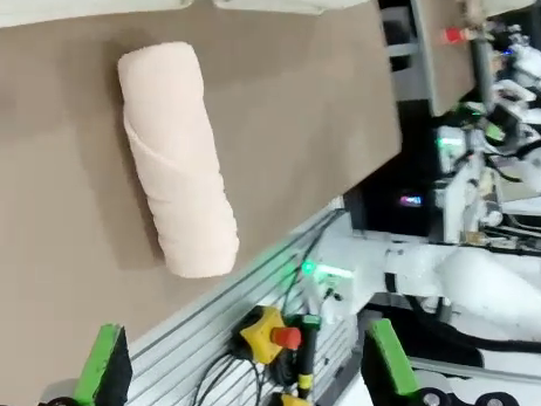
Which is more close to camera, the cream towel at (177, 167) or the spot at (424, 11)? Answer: cream towel at (177, 167)
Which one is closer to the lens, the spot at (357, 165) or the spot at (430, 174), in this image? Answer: spot at (357, 165)
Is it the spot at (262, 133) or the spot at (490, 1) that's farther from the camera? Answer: spot at (490, 1)
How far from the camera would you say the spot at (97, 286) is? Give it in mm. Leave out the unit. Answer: 353
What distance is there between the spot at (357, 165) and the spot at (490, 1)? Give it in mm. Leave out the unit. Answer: 1938
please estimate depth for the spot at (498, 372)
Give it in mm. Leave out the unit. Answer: 934
